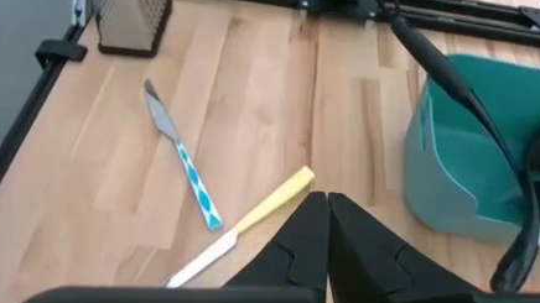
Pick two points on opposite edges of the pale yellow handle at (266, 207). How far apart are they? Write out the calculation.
Real size ≈ 10.7 cm
Opposite edges: (238, 231), (311, 171)
Apparent size = √((311 - 238)² + (231 - 171)²) = 94 px
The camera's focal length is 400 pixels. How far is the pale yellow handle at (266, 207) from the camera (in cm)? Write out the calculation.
Distance from the camera = focal length · real size / apparent size = 400 · 10.7 / 94 = 45.5 cm
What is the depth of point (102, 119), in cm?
48.8
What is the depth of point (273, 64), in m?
0.573
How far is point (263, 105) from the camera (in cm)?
52.9
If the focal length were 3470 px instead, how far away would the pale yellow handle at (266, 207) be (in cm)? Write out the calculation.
Distance from the camera = focal length · real size / apparent size = 3470 · 10.7 / 94 = 395.0 cm
